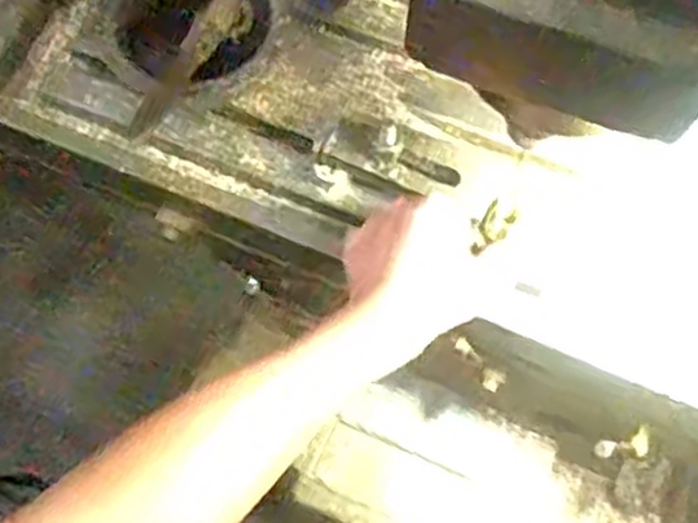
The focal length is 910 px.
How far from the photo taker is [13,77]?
0.684 meters

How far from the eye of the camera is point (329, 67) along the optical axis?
65.6 centimetres

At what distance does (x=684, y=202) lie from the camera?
0.655m

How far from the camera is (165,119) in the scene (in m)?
0.629

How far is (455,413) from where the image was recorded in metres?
0.748

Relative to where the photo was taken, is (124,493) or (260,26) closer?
(124,493)

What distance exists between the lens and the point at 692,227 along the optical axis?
2.110ft

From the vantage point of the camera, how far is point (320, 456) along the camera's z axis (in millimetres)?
736

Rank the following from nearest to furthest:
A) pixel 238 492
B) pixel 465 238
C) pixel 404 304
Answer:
pixel 238 492 < pixel 404 304 < pixel 465 238

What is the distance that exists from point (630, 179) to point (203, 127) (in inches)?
11.91

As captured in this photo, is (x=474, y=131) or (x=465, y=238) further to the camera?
(x=474, y=131)

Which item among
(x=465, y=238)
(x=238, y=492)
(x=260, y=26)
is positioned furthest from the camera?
(x=260, y=26)

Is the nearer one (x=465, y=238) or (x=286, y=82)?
(x=465, y=238)

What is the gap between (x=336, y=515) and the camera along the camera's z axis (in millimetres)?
708

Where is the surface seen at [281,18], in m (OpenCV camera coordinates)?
(-0.049, -0.176, 0.646)

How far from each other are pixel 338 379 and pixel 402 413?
0.919ft

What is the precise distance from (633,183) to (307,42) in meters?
0.252

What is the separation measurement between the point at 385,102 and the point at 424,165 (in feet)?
0.255

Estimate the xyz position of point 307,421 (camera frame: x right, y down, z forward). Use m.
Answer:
(-0.021, 0.080, 0.458)

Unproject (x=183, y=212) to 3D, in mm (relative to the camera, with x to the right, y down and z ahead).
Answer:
(-124, -36, 667)

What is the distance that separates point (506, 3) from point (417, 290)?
19.4 cm

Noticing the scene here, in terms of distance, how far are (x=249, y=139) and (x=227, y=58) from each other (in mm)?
59

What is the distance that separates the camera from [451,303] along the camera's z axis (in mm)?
526
